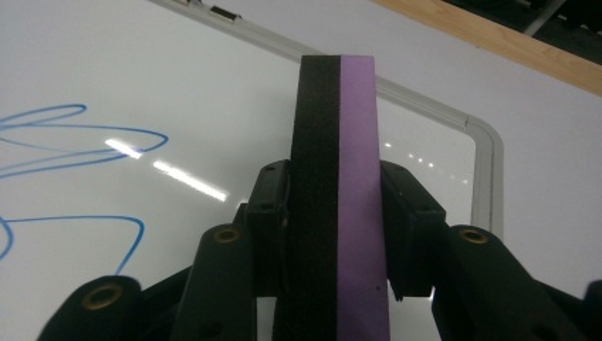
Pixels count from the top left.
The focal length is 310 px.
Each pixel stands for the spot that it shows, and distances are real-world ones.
Query: How far does the spot at pixel 151,125 sit from the spot at pixel 111,105?
Result: approximately 2.4 centimeters
Query: If I'm looking through this camera, how far away is the spot at pixel 470,220?
Result: approximately 16.6 centimeters
Query: Which one's further back, the spot at pixel 151,125 or the spot at pixel 571,91?
Result: the spot at pixel 571,91
Query: Where along the depth axis is the spot at pixel 111,105, counting from the camera?
Result: approximately 15.8 centimeters
Query: Tell me the distance from the viewpoint to the spot at pixel 293,250.
Result: approximately 8.4 centimeters
